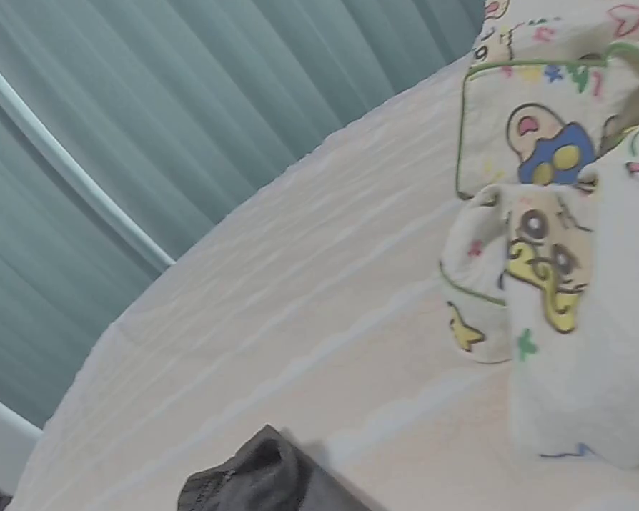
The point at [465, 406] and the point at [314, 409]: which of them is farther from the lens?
the point at [314, 409]

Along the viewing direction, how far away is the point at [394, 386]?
~160 millimeters

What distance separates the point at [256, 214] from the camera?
~774 millimeters

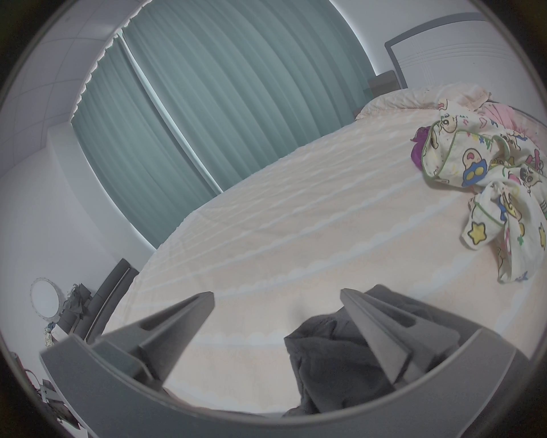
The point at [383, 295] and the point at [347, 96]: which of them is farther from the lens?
the point at [347, 96]

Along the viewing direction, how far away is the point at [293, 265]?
~201 millimeters

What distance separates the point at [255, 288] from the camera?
~202 millimeters

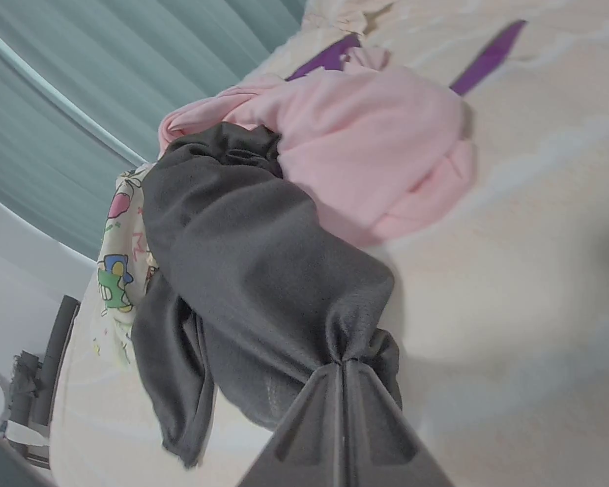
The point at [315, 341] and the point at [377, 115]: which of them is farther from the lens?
the point at [377, 115]

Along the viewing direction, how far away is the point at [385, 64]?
~199 millimeters

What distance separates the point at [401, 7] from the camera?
~261 millimeters

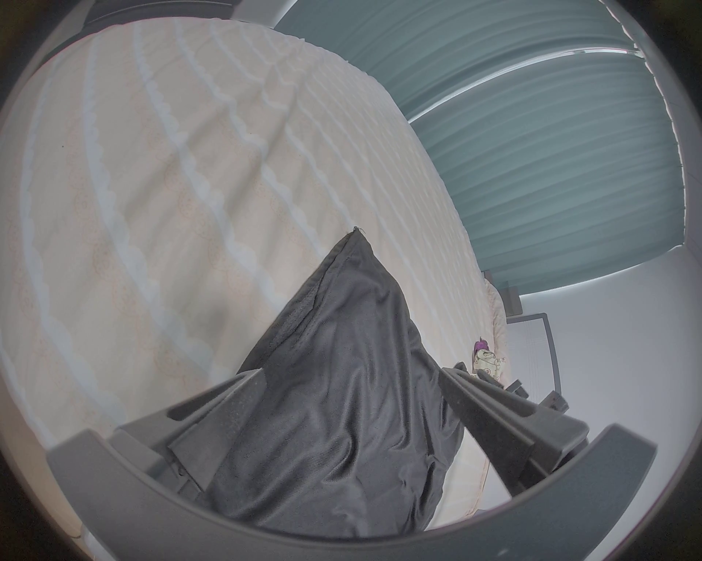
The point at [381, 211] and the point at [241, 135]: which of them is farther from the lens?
the point at [381, 211]

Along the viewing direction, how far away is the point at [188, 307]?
~106 millimeters

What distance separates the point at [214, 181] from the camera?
~131 millimeters

